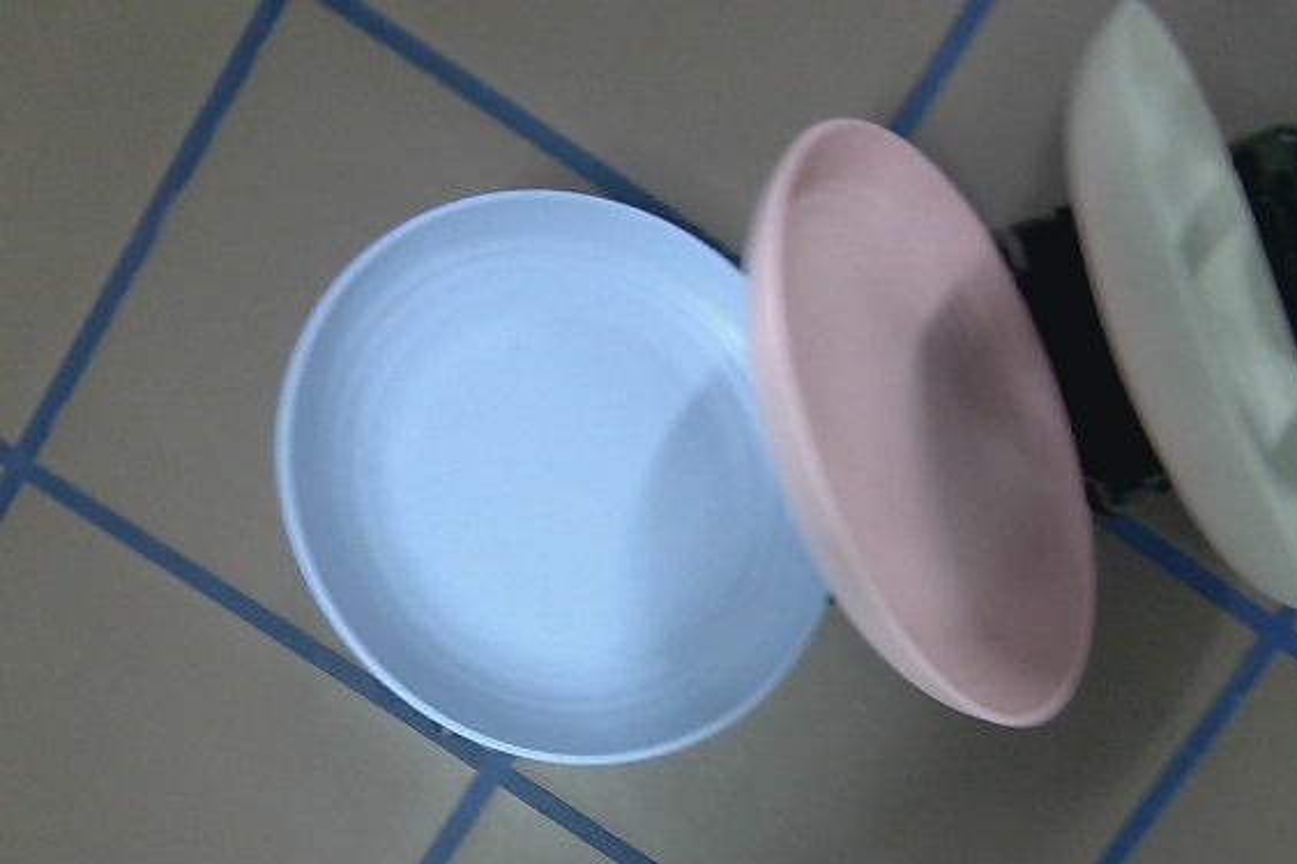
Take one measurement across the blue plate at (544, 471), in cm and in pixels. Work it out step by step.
True size ≈ 21.3 cm
Edges: (462, 202), (608, 763)
Size in the image = √((608 - 462)² + (763 - 202)²) = 580 px
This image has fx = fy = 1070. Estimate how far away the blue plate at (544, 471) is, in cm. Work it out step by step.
Depth = focal length × true size / size in the image = 1070 × 21.3 / 580 = 39.3 cm
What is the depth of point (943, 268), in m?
0.381
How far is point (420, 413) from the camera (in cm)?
42.3
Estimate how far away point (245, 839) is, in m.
0.457
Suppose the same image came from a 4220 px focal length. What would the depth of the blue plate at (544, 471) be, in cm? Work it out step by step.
Depth = focal length × true size / size in the image = 4220 × 21.3 / 580 = 155.0 cm
